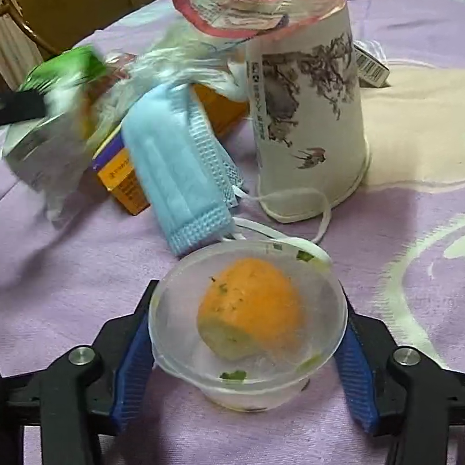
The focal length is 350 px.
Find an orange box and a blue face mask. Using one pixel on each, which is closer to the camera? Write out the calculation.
Orange box: at (124, 182), depth ≈ 16.7 cm
Blue face mask: at (181, 176), depth ≈ 13.8 cm
Comparison: 13.8 < 16.7
Closer to the camera: blue face mask
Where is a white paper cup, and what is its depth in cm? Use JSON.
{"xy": [307, 130], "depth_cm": 13.0}
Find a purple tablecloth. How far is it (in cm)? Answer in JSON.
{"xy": [445, 325], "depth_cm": 10.1}
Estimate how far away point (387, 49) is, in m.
0.268
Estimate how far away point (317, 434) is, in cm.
8.5
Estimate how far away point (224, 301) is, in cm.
9.6
